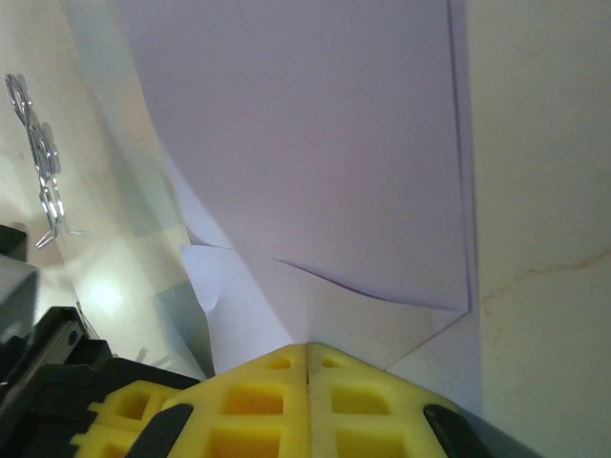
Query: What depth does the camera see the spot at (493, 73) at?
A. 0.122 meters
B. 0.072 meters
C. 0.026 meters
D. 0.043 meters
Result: D
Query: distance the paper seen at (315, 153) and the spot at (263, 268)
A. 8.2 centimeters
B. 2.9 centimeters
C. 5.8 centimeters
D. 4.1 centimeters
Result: D
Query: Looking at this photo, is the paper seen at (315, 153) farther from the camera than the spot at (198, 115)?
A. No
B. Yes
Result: A
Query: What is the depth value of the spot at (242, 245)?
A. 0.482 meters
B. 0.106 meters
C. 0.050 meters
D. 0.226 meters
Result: B
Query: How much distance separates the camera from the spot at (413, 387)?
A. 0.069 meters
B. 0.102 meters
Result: A
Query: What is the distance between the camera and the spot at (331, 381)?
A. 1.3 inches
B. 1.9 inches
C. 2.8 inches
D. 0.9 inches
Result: C
